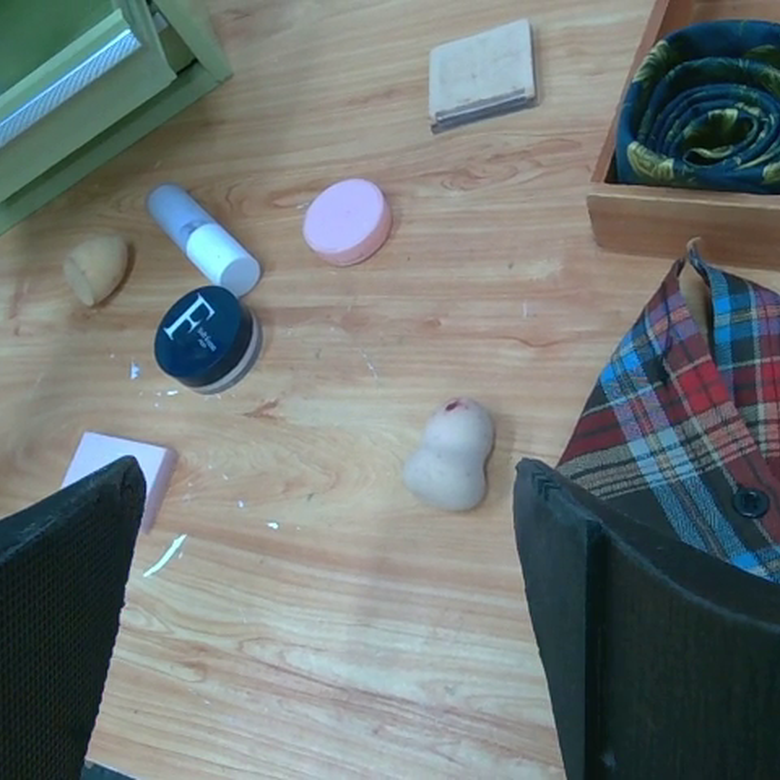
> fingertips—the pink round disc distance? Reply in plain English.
Straight-line range from the fingertips to the pink round disc: 0.297 meters.
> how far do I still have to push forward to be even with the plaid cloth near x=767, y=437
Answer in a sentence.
The gripper's remaining advance to be level with the plaid cloth near x=767, y=437 is 0.087 meters.
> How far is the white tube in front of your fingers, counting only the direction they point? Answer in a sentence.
Only counting the approach direction, the white tube is forward of the fingertip plane by 0.283 meters.
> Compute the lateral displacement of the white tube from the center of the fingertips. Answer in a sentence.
The off-center distance of the white tube from the gripper centerline is 0.095 meters left.
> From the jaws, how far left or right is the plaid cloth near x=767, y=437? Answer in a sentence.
I need to move sideways to line up with the plaid cloth near x=767, y=437, and the move is 0.174 meters right.
